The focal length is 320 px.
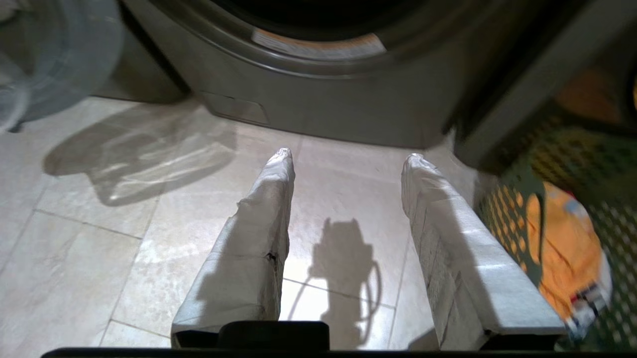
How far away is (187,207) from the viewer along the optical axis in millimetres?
864

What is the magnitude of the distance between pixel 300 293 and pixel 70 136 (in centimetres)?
84.1

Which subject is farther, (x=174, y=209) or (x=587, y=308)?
(x=174, y=209)

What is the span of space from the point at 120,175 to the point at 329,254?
2.078 ft

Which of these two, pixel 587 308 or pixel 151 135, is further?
pixel 151 135

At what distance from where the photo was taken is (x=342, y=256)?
0.784 metres

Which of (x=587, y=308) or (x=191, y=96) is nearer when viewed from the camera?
(x=587, y=308)

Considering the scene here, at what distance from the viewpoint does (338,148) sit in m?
0.856

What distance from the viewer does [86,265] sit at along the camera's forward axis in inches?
32.95

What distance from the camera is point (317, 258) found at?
2.588ft

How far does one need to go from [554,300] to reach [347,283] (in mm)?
412

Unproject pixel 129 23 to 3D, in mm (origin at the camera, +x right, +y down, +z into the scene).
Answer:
(-367, -313, 629)

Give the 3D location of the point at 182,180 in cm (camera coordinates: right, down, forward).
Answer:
(-36.9, -0.6, 88.8)

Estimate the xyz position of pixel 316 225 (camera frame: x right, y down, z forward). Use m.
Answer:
(-0.002, 0.108, 0.810)

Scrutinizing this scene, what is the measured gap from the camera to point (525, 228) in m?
0.580

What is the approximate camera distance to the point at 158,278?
0.809 metres

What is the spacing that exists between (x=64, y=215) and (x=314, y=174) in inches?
27.62

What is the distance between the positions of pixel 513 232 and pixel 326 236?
0.401m

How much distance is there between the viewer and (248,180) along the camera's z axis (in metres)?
0.861

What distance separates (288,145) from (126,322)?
0.592 meters

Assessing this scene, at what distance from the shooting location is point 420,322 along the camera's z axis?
2.380 feet
